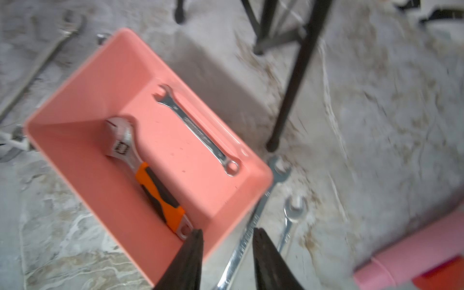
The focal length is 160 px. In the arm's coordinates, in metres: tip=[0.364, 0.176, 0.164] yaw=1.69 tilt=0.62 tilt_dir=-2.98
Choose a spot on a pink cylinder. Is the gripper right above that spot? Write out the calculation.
Pink cylinder: pixel (405, 266)
Going straight down, the gripper lands at: (232, 198)
Offset right in the image ~ 0.218 m
Offset up in the image ~ -0.072 m
Image right, in the arm's axes = (cos(yaw), sin(yaw)) = (cos(1.69), sin(1.69)) = (-0.119, 0.993)
Image up, in the arm's axes = (-sin(yaw), cos(yaw)) = (-0.993, -0.119)
Move = offset right * image right + offset up * image up = 0.218 * (-0.119, 0.993) + (-0.072) * (-0.993, -0.119) = (0.046, 0.225) m
Target = tip + move = (0.364, 0.176) + (0.046, 0.225) = (0.410, 0.401) m
Distance to move = sqrt(0.046**2 + 0.225**2) = 0.230 m
Lined up (within 0.02 m)? 0.230 >= 0.02, so no
